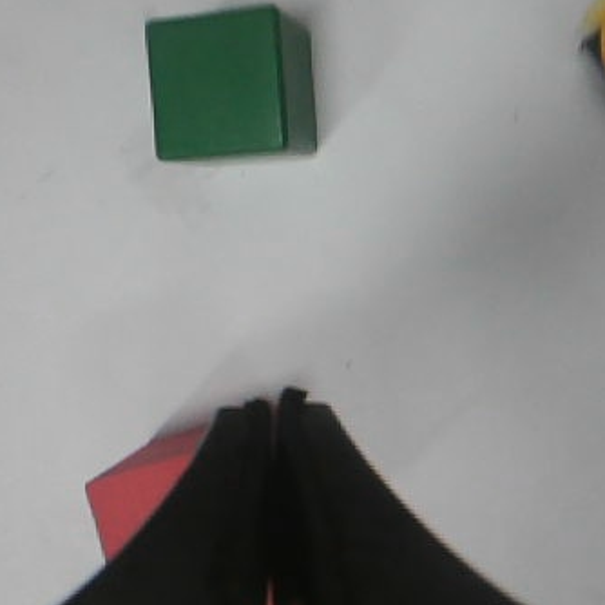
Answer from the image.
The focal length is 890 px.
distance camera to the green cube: 10.5in
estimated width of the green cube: 2.2in
